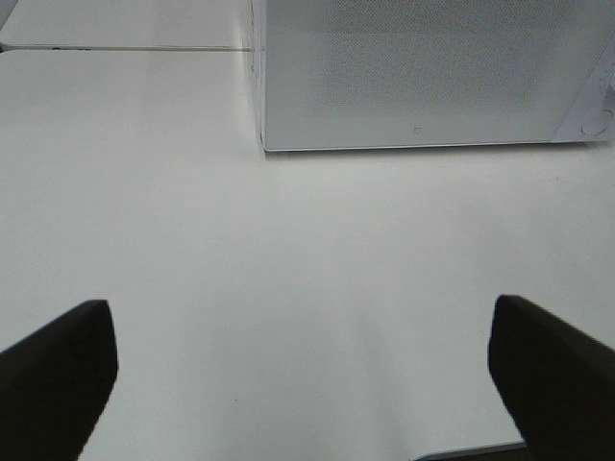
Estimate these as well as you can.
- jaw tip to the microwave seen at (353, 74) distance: 39 cm.
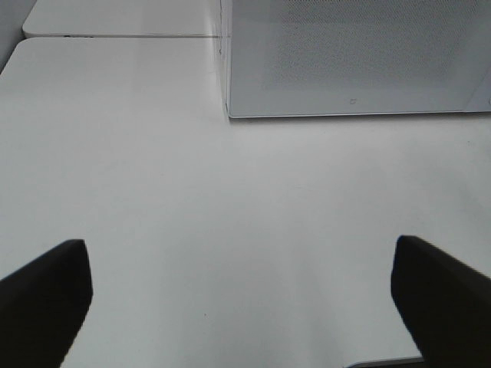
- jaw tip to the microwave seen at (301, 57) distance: 39 cm.
